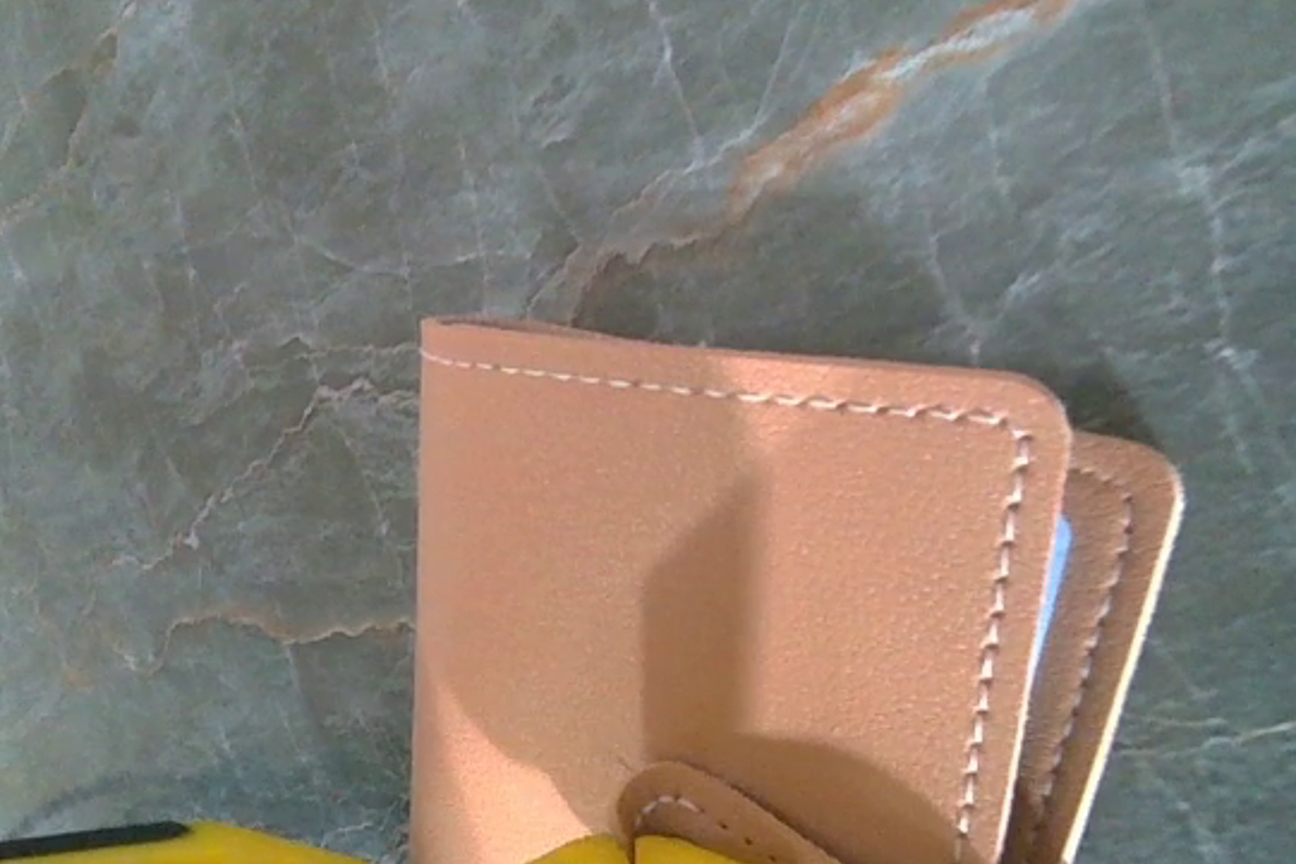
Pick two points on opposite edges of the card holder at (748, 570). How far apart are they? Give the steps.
True size ≈ 7.3 cm
Edge pixels: (420, 609), (1130, 664)
Apparent size = √((1130 − 420)² + (664 − 609)²) = 712 px
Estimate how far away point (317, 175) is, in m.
0.137
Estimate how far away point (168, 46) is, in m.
0.153
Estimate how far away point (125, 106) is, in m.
0.163
